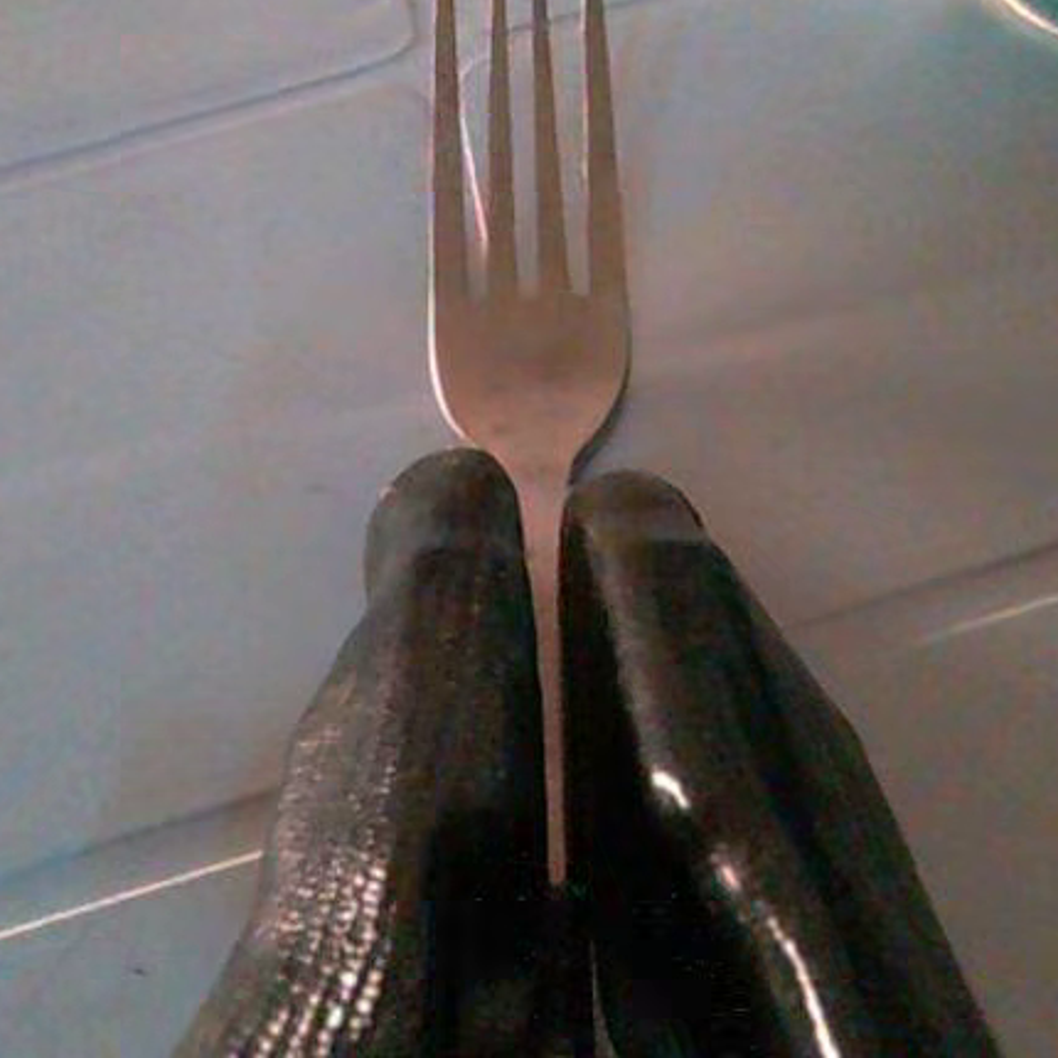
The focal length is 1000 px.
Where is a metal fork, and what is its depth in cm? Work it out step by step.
Position in the image: (525, 362)
Edge pixels: (443, 410), (617, 401)
Size in pixels = sqrt((617 - 443)^2 + (410 - 401)^2) = 174 px
Physical size: about 2.0 cm
Depth = focal length * physical size / size in pixels = 1000 * 2.0 / 174 = 11.5 cm
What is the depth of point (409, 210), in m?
0.130
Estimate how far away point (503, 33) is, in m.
0.147
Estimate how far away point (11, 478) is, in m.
0.115
